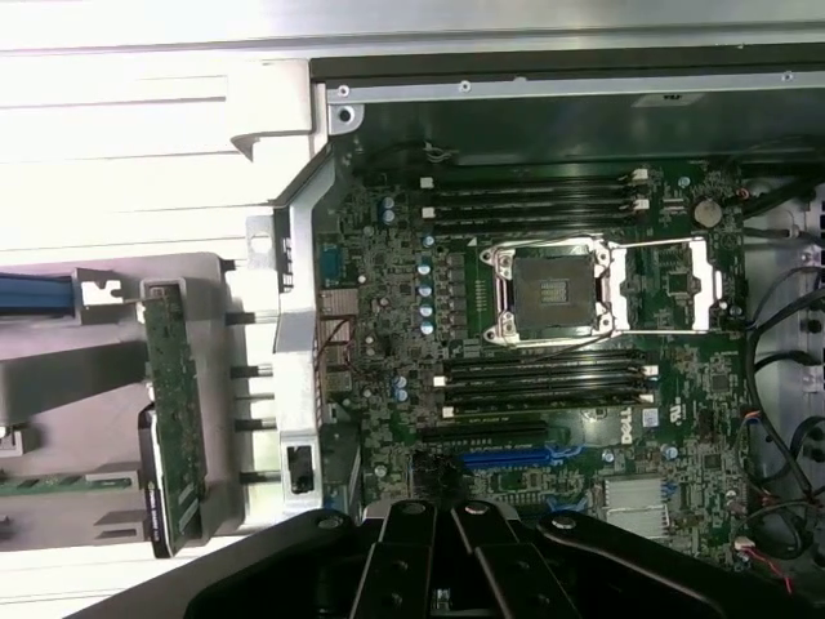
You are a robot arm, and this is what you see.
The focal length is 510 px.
Prompt: Would the square processor socket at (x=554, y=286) have to shift to the right or to the left to be centred horizontally in the shot?
Response: left

Prompt: Is the square processor socket too wide for the robot's fingers, which open to 1.7 in? Reply YES or NO.
Response: YES

